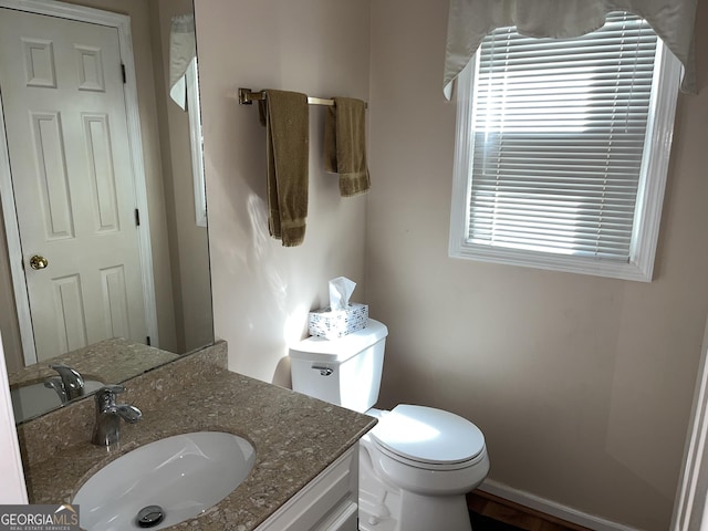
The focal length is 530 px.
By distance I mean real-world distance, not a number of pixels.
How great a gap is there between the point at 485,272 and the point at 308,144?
93cm

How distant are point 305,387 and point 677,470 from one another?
1.43m

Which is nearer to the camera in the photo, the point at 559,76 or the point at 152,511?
the point at 152,511

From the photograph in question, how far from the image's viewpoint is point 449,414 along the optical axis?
2143 mm

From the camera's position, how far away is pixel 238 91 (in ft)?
5.50

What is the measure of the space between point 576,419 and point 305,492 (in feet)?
4.56

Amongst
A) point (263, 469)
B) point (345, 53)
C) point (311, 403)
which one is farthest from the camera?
point (345, 53)

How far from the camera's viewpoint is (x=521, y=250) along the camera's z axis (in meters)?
2.13

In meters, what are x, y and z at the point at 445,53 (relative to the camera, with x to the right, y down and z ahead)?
(0.37, -0.85, 2.13)

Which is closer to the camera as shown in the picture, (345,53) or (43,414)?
(43,414)

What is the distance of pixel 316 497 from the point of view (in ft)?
4.11

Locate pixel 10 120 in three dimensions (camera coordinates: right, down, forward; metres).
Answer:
(-0.73, -0.31, 1.12)

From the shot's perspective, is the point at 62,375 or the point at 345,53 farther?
the point at 345,53

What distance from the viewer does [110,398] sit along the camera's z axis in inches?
51.1

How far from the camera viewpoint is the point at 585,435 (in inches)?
84.1

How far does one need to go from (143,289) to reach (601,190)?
1.61 meters

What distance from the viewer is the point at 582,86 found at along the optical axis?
1.92m

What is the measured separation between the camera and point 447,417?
2.10 metres

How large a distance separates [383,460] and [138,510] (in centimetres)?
94

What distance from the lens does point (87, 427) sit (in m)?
1.31

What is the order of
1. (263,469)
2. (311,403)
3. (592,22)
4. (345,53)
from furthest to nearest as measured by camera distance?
(345,53) → (592,22) → (311,403) → (263,469)

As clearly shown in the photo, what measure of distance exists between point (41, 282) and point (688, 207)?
6.41ft

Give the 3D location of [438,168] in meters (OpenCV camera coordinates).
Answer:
(0.36, -0.41, 2.24)
